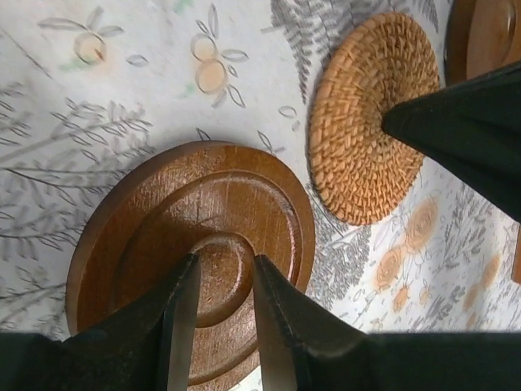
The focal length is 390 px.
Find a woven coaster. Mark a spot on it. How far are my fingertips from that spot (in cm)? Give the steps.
Where the fingertips would meet: at (223, 259), depth ≈ 14.9 cm
Woven coaster: at (383, 67), depth ≈ 18.7 cm
Forward = object depth − fingertip depth = 18.7 − 14.9 = 3.8 cm
Right of the fingertips ≈ 7.6 cm
Down from the fingertips ≈ -8.8 cm
Distance = √(forward² + right² + down²) = √(3.8² + 7.6² + (-8.8)²) = 12.2 cm
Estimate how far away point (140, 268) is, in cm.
13.3
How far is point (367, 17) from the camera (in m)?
0.179
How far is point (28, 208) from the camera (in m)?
0.114
